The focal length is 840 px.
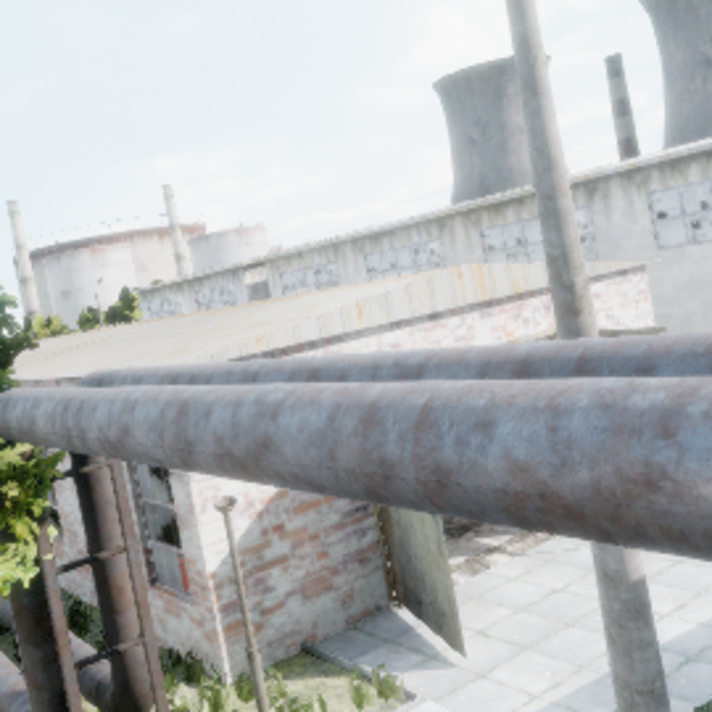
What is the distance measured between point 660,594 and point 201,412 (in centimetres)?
1148

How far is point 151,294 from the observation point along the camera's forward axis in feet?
209

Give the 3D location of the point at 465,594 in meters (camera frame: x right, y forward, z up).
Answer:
(1.87, 15.54, -4.23)

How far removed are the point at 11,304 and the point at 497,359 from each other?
7.47 metres

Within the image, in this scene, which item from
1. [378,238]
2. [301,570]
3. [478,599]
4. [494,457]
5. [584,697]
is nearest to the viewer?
[494,457]

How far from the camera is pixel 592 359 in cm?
414

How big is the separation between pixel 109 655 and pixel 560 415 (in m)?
8.16

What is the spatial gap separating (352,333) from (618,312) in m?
7.70

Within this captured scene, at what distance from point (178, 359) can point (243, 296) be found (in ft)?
132

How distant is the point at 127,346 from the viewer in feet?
62.4

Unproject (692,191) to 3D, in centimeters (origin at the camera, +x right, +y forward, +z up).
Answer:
(1777, 4690, 893)

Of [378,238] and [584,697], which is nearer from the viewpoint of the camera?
[584,697]

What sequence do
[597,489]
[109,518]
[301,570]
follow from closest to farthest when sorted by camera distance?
[597,489] < [109,518] < [301,570]

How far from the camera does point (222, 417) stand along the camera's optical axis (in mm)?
4820

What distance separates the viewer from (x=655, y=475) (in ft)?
8.79

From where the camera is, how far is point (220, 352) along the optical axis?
1317cm

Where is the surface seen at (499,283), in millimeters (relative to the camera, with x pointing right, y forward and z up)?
(2785, 17160, 1476)

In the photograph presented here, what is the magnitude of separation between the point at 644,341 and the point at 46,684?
836 cm

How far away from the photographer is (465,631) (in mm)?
14038

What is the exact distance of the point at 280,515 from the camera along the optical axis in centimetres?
1405

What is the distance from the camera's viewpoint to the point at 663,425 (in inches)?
106

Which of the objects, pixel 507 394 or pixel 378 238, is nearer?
pixel 507 394

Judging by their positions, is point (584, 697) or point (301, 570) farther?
point (301, 570)
